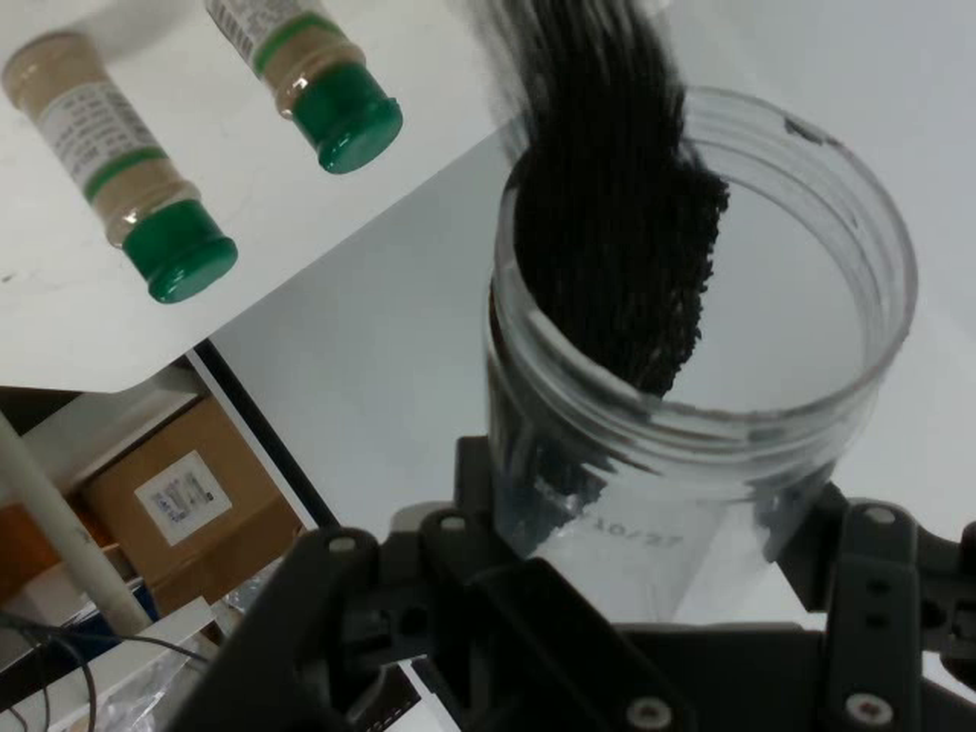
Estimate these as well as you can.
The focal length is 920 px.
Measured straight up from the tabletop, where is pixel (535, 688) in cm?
24.6 cm
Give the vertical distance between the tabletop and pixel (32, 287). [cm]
0.0 cm
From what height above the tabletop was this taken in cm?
22.3 cm
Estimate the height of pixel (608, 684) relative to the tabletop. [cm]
24.8 cm
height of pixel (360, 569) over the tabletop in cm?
22.4 cm
